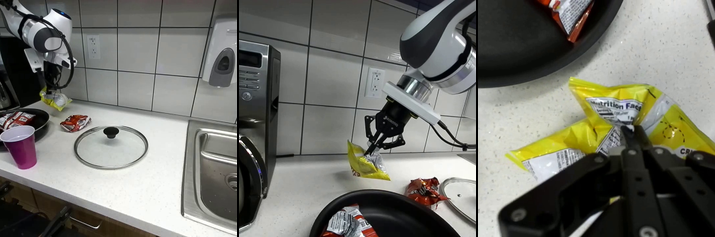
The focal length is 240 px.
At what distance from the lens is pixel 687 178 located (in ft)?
0.323

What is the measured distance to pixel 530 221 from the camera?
0.081 meters

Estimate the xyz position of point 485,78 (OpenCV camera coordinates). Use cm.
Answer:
(-8.7, -3.1, 18.6)

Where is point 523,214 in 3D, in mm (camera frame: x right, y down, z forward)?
(-26, 34, 84)

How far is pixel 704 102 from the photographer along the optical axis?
37.7cm

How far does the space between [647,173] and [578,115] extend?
0.194 meters

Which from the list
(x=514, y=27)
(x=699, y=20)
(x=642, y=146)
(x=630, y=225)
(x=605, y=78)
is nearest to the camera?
(x=630, y=225)

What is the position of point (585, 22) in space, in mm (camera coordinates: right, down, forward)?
(-11, -94, 235)

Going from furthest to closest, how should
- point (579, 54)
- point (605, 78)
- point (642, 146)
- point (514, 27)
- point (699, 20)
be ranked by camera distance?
point (699, 20) > point (605, 78) > point (514, 27) > point (579, 54) > point (642, 146)

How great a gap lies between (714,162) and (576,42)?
0.533 ft

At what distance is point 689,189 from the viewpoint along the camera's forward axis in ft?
0.294

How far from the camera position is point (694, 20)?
13.56 inches

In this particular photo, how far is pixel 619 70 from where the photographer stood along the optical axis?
30.3 cm

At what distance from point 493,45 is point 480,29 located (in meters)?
0.017

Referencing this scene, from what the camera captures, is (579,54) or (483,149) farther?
(483,149)

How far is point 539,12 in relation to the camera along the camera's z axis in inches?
9.51

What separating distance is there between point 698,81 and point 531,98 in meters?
0.249

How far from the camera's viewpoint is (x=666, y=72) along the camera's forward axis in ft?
1.102

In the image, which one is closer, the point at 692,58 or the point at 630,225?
the point at 630,225

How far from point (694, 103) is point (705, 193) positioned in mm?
304

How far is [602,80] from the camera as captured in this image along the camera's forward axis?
0.295 meters

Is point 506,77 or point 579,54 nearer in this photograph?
point 506,77

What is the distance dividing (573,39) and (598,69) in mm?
63
